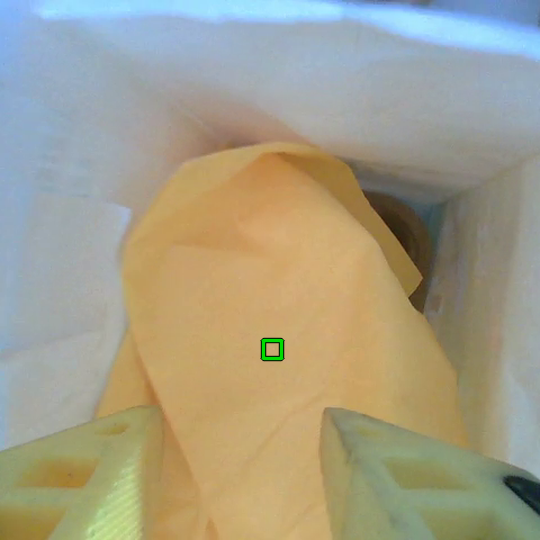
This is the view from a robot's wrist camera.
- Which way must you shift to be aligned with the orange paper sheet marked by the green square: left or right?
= right
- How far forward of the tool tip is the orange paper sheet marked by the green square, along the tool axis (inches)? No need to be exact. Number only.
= 2
